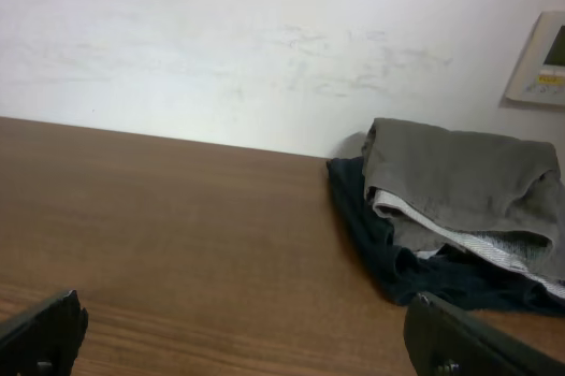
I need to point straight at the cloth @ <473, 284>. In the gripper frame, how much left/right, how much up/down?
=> Go 22.1 cm right and 15.8 cm down.
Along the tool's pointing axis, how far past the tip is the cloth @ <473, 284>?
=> That'd be 19.4 cm.
